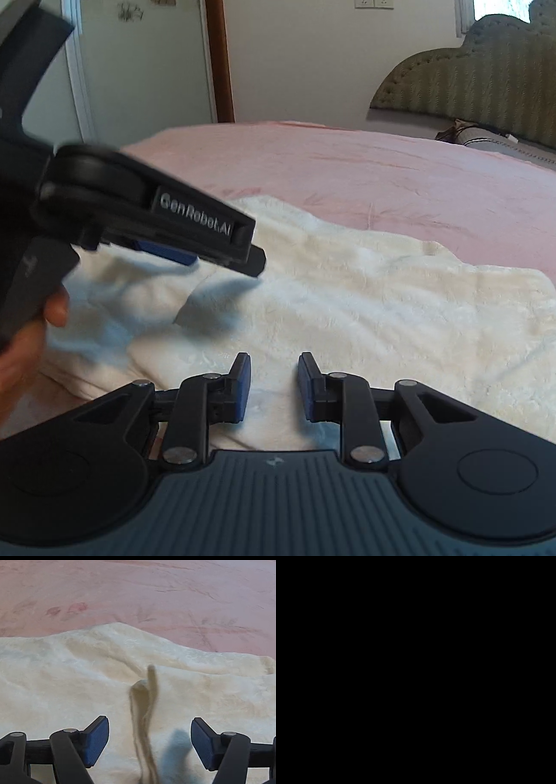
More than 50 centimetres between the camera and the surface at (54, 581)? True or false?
false
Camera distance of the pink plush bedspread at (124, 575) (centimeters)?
36.1 centimetres
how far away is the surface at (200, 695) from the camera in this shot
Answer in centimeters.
17.3 centimetres
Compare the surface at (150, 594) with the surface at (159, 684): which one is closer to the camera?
the surface at (159, 684)
